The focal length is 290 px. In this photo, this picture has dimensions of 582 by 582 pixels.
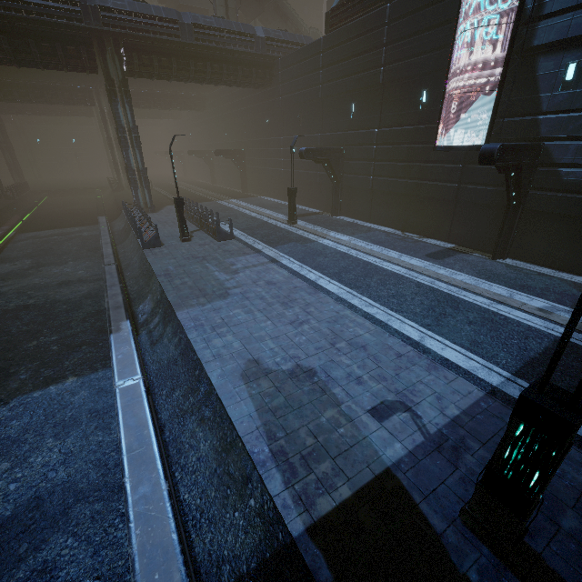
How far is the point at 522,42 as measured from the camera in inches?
457

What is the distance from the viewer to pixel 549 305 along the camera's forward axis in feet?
32.3

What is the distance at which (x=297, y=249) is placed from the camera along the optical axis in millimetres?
15680

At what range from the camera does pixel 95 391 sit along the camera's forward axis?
808cm

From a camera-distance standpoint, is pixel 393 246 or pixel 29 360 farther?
pixel 393 246

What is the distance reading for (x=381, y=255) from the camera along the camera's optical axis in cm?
1464

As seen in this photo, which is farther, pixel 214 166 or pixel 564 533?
pixel 214 166

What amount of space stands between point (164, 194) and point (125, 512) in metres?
38.1

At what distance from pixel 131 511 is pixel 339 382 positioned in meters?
4.47

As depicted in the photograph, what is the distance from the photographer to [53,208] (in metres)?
34.7

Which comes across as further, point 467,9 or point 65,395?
point 467,9

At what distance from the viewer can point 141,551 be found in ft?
13.9

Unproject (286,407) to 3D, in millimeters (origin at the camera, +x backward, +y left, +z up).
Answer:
(-6098, 86, -2449)

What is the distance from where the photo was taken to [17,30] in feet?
57.4

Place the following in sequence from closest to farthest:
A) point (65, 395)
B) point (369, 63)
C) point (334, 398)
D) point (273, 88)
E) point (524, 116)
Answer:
1. point (334, 398)
2. point (65, 395)
3. point (524, 116)
4. point (369, 63)
5. point (273, 88)

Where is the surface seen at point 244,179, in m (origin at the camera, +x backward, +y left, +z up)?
(-36.28, 5.84, 13.89)

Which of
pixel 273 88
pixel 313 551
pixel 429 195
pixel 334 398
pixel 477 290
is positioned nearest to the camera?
pixel 313 551

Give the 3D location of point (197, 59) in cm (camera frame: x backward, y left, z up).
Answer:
(-2289, 733, 1821)

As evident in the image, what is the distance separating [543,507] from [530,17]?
1628 cm

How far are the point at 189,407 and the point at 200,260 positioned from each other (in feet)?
28.5

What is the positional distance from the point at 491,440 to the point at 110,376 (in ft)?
31.4

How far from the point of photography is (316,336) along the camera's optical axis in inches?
330

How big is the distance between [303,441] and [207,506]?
6.75 feet
